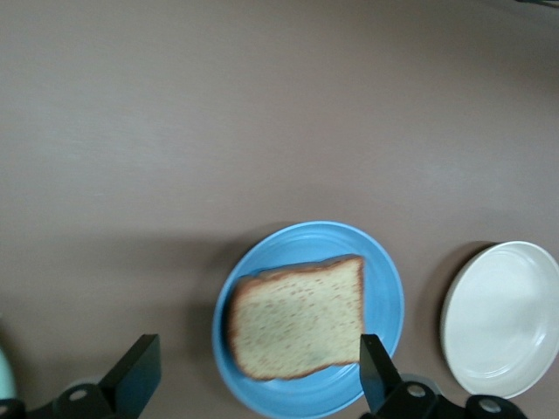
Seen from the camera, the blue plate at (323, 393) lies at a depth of 14.0 in.
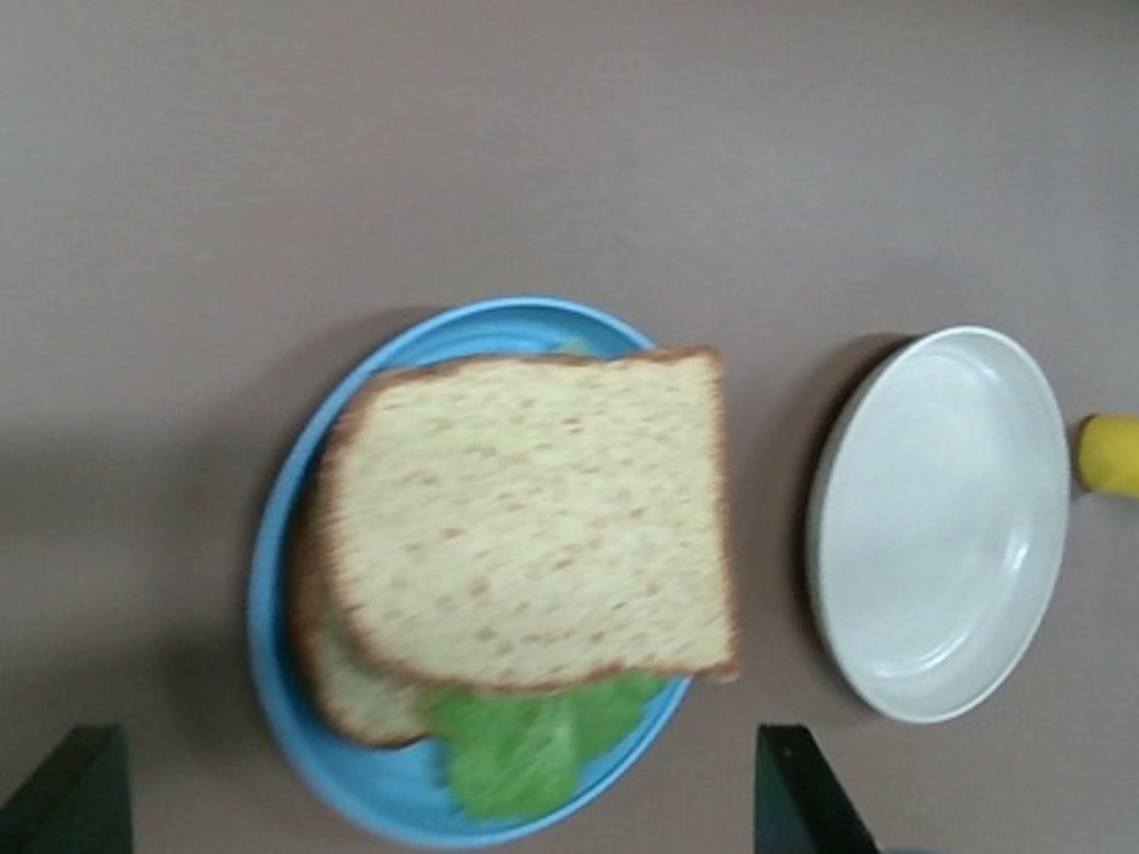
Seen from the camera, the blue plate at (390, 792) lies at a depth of 14.9 in.
